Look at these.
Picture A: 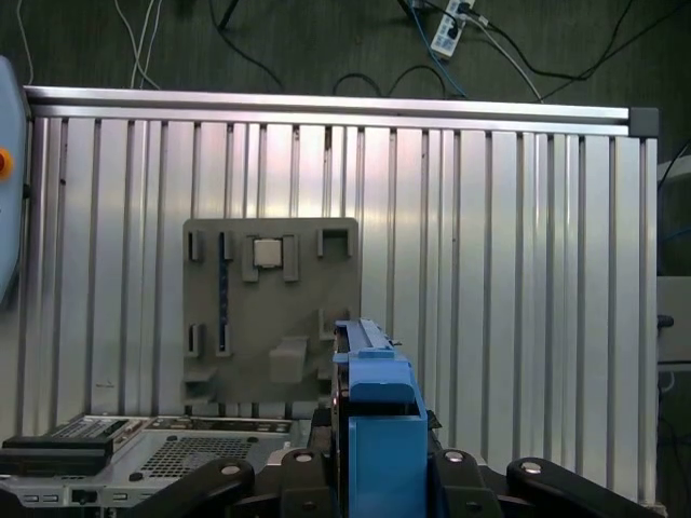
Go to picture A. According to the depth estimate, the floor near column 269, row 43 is 53.7 in from the camera.
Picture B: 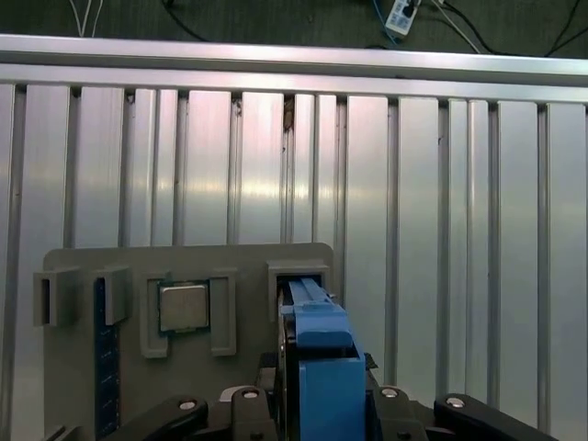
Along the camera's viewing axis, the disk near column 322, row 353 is 4.5 in out.
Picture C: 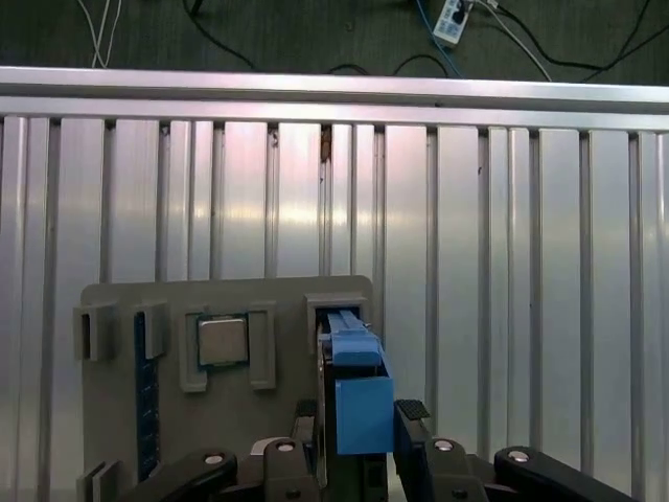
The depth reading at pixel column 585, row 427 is 12.2 in.
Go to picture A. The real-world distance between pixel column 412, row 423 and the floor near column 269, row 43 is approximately 58.3 in.
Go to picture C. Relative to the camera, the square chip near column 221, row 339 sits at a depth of 11.2 in.
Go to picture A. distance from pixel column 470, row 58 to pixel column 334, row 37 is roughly 17.7 in
